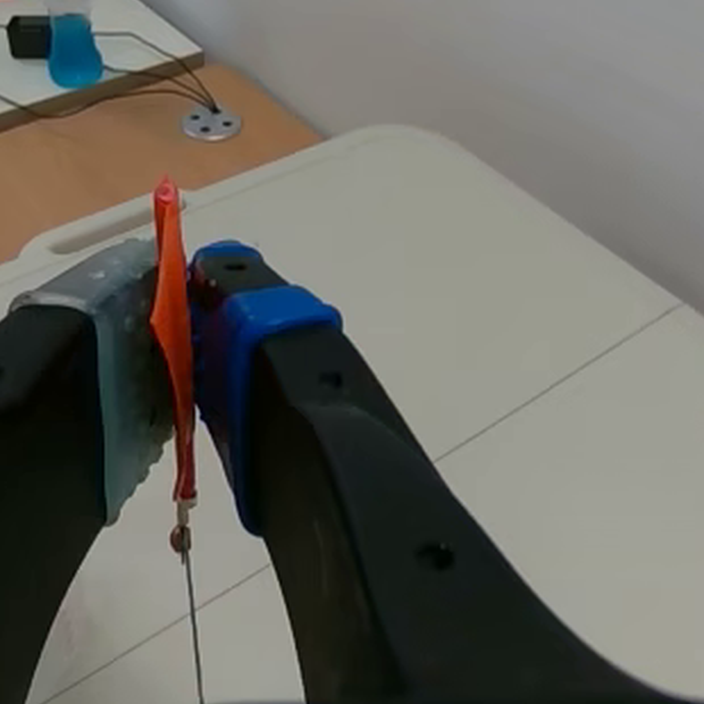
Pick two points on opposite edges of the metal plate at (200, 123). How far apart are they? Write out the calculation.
Physical span ≈ 7.2 cm
Edges: (182, 123), (241, 123)
Span in the image = 241 - 182 = 59 px
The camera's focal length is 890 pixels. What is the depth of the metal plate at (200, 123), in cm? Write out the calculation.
Distance = focal length * physical span / span in the image = 890 * 7.2 / 59 = 108.6 cm
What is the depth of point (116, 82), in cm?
113.6
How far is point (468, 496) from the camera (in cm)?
47.3
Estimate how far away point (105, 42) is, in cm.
119.9
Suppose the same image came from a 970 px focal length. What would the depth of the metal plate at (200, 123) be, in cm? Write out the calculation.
Distance = focal length * physical span / span in the image = 970 * 7.2 / 59 = 118.4 cm
